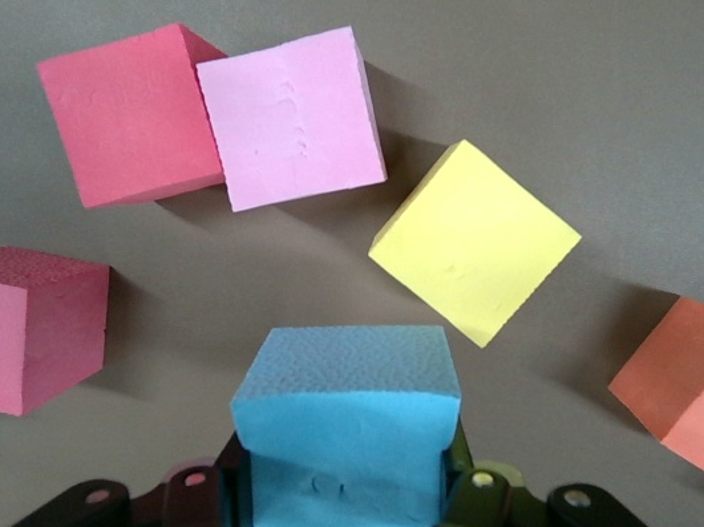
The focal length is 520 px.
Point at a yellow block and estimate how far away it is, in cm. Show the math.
Position in the image: (473, 243)
Opposite edges: (412, 193), (530, 292)
Span in pixels = √((530 - 412)² + (292 - 193)²) = 154 px
Actual span ≈ 6.2 cm
Depth = focal length · actual span / span in pixels = 520 · 6.2 / 154 = 20.9 cm
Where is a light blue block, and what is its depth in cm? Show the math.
Position in the image: (346, 412)
Opposite edges: (247, 449), (444, 449)
Span in pixels = 444 - 247 = 197 px
Actual span ≈ 5.0 cm
Depth = focal length · actual span / span in pixels = 520 · 5.0 / 197 = 13.2 cm
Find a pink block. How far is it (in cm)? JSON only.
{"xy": [29, 307], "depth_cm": 22.1}
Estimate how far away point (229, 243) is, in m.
0.271
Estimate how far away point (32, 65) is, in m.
0.261
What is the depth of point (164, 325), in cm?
28.0
